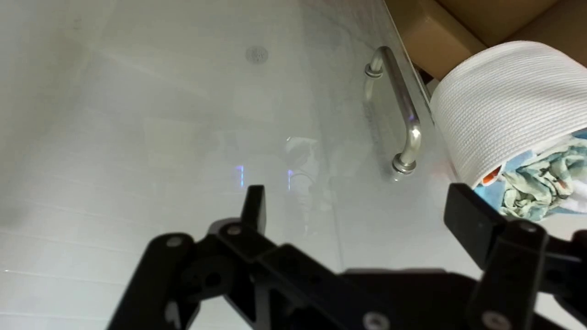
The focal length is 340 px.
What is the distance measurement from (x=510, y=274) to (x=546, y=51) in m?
0.932

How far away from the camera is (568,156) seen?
2.341ft

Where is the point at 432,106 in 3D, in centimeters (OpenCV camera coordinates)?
(38.6, -16.7, 94.8)

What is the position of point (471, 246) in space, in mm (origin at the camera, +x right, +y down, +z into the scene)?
(74, 34, 141)

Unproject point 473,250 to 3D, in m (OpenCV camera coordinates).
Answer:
(0.073, 0.035, 0.139)

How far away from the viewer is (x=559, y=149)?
703mm

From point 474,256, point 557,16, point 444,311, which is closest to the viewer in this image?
point 444,311

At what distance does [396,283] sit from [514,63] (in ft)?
2.937

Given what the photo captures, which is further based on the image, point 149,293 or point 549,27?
point 549,27

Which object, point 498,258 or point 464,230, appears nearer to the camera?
point 498,258

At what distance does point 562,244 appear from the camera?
117 millimetres

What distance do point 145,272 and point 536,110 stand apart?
825mm

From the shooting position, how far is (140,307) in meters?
0.082

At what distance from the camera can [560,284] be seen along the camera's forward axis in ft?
0.374

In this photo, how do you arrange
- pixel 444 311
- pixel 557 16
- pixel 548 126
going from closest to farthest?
1. pixel 444 311
2. pixel 548 126
3. pixel 557 16

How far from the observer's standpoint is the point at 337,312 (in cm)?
7.2

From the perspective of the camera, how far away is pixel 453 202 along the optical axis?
15.6cm

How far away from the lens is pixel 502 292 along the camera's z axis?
79 millimetres

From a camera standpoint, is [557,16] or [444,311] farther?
[557,16]

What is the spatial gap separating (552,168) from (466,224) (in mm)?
768

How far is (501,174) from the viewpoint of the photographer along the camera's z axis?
2.471 feet

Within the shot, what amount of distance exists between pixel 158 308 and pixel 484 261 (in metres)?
0.119

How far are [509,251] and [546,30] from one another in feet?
4.086
